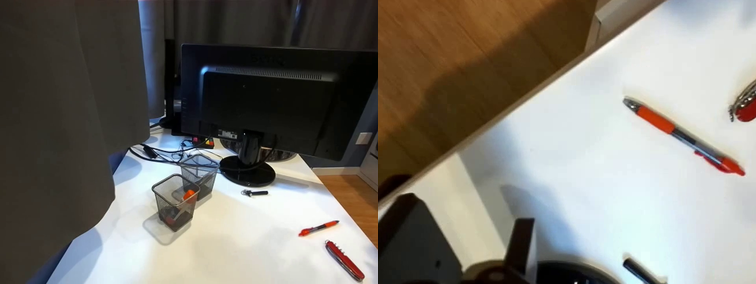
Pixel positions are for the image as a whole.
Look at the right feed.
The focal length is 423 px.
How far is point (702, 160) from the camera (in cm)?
41.8
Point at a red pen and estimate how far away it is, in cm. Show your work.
Location: (685, 136)
Edges: (622, 100), (743, 175)
Size in pixels = sqrt((743 - 622)^2 + (175 - 100)^2) = 142 px
Real size ≈ 14.2 cm
Depth = focal length * real size / size in pixels = 423 * 14.2 / 142 = 42.3 cm
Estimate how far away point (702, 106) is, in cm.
38.9
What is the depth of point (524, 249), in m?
0.13
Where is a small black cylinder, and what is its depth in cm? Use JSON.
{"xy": [642, 276], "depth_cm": 50.5}
